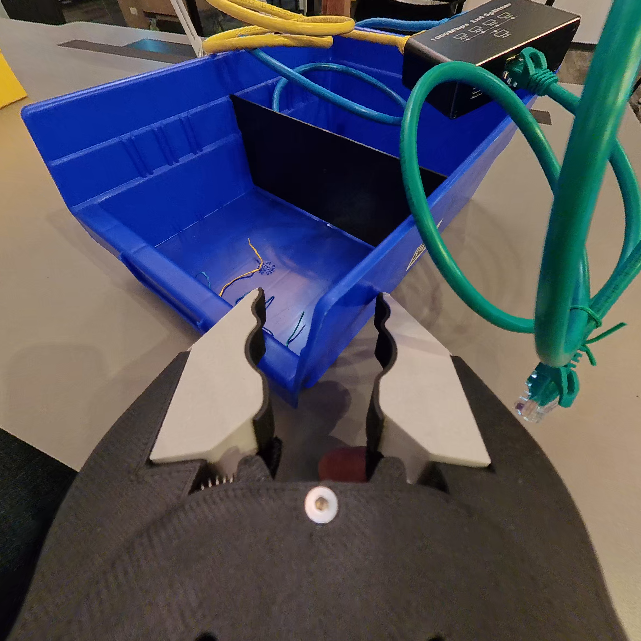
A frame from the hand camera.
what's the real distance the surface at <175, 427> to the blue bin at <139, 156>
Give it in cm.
About 21.3 centimetres
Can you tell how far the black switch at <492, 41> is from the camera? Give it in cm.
About 16.7 centimetres
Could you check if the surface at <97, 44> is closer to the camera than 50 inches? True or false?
True
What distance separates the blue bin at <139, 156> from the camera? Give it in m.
About 0.193 metres
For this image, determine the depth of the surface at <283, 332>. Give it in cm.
About 18.7 centimetres
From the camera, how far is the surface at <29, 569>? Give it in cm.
About 17.4 centimetres
